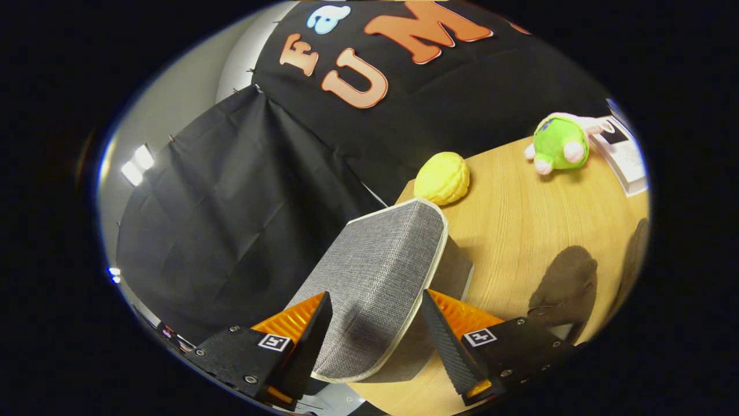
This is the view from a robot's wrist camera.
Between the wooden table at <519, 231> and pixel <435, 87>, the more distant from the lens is pixel <435, 87>.
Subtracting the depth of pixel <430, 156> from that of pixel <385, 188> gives 13 inches.
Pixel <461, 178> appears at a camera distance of 16 inches.
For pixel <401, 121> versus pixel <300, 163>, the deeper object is pixel <300, 163>.
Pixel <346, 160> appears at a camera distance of 41 inches.
